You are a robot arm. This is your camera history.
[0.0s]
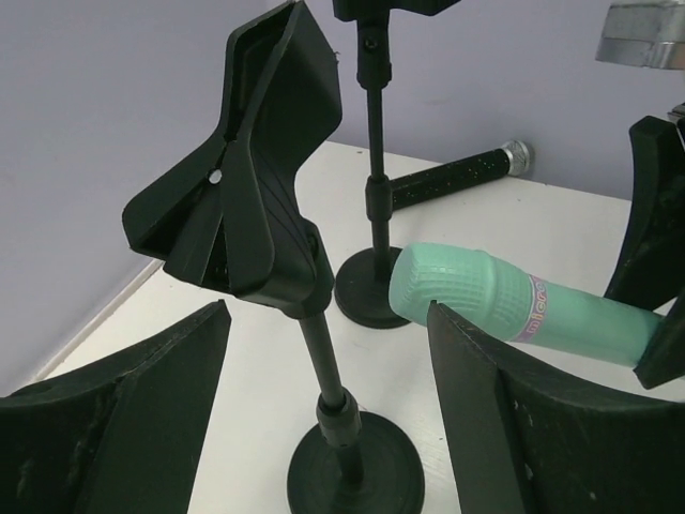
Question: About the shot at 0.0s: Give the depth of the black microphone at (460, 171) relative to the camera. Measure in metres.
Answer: It's about 0.560m away.

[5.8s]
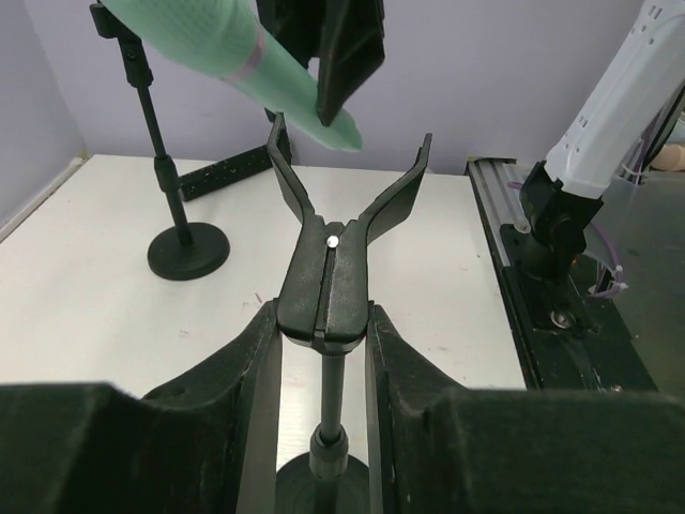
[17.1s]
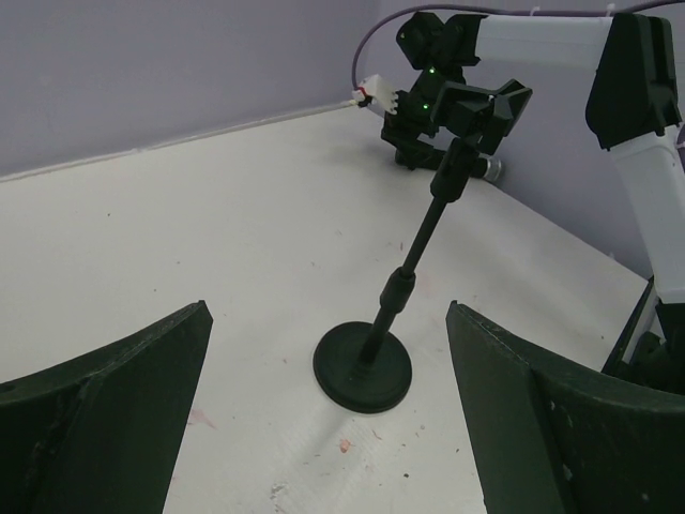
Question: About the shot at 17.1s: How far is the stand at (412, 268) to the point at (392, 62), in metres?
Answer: I'd say 0.738m.

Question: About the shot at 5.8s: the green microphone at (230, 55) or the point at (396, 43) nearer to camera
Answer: That's the green microphone at (230, 55).

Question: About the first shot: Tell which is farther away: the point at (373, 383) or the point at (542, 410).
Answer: That would be the point at (373, 383).

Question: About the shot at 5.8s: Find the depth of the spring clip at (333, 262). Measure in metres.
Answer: 0.131m or so.

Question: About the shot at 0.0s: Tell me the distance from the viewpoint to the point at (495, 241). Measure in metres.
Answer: 0.507m.

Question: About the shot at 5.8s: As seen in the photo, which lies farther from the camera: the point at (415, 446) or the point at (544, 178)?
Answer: The point at (544, 178) is further away.

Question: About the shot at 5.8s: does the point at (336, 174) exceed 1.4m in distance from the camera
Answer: no

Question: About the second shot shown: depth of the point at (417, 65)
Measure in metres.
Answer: 0.688m from the camera.

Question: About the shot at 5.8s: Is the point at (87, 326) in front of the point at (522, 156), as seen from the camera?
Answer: yes

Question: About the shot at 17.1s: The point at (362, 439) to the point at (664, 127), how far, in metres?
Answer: I get 0.438m.

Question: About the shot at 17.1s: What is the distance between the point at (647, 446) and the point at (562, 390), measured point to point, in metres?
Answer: Roughly 0.023m.

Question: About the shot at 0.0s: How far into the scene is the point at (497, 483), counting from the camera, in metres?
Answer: Maybe 0.083m.

